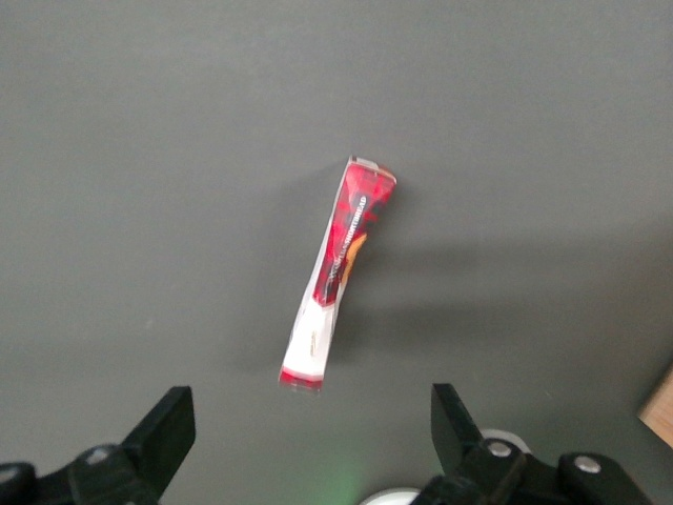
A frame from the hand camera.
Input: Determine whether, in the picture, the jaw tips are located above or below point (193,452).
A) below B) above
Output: B
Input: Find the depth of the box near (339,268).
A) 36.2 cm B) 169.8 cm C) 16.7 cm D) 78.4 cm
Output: A
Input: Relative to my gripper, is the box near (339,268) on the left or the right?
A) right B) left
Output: A
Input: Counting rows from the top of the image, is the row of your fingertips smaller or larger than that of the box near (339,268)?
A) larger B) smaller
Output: A
